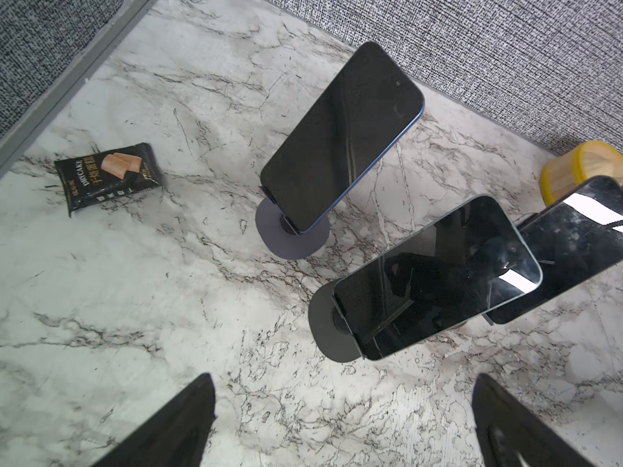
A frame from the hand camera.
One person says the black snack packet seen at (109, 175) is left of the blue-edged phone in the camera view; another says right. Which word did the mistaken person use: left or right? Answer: right
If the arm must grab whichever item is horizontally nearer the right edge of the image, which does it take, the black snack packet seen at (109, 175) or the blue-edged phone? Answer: the blue-edged phone
